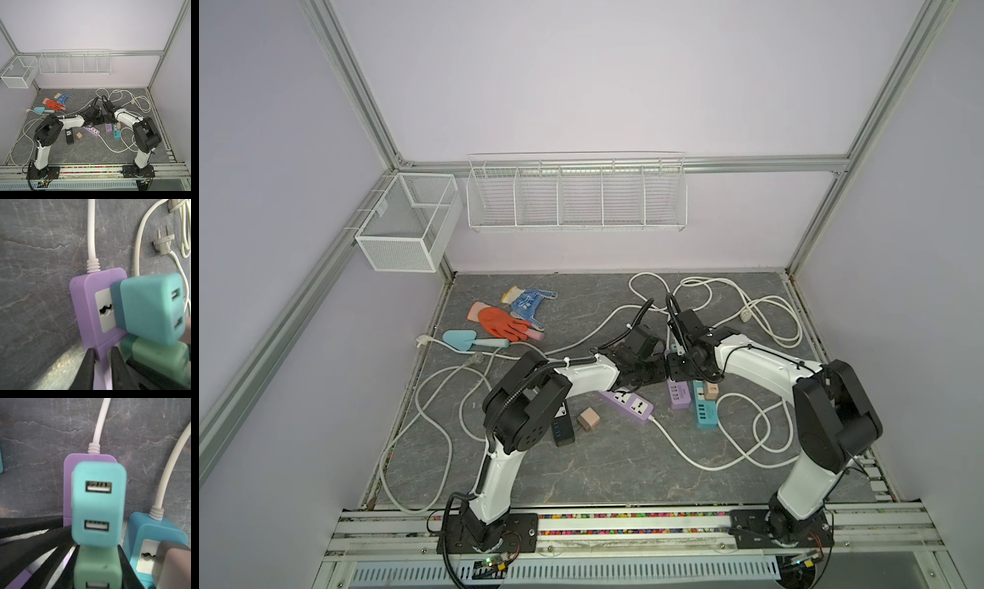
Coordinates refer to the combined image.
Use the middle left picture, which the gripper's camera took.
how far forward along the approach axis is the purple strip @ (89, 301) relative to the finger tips 0.8 cm.
